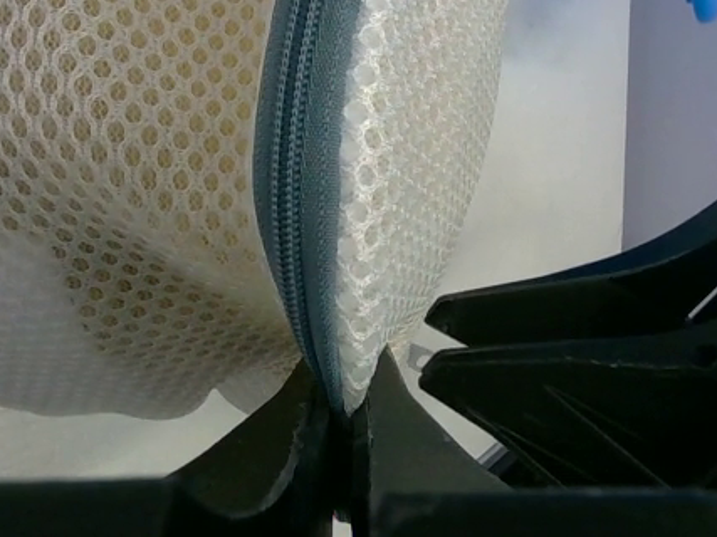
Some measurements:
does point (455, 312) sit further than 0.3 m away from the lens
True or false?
false
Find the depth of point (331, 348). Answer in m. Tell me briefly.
Around 0.102 m.
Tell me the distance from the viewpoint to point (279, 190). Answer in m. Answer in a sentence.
The camera is 0.093 m from point (279, 190).
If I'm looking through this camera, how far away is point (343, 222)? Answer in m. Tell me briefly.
Maybe 0.095 m.
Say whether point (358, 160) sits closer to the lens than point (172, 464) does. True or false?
true
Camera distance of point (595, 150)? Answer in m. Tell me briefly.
Approximately 0.581 m.
